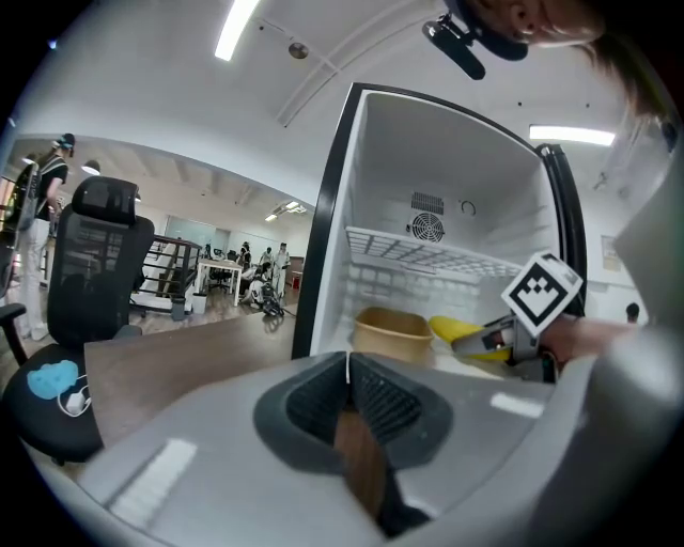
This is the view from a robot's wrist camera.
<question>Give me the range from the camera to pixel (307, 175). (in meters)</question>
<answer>2.88</answer>
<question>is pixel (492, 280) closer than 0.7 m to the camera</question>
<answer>yep</answer>
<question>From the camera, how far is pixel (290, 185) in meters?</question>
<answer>2.67</answer>
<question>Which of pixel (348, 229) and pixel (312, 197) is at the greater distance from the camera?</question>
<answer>pixel (312, 197)</answer>
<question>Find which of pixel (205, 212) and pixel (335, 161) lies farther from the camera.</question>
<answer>pixel (205, 212)</answer>
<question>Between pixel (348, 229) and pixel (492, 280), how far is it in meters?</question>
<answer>0.38</answer>
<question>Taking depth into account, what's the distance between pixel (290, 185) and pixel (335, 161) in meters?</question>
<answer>3.06</answer>
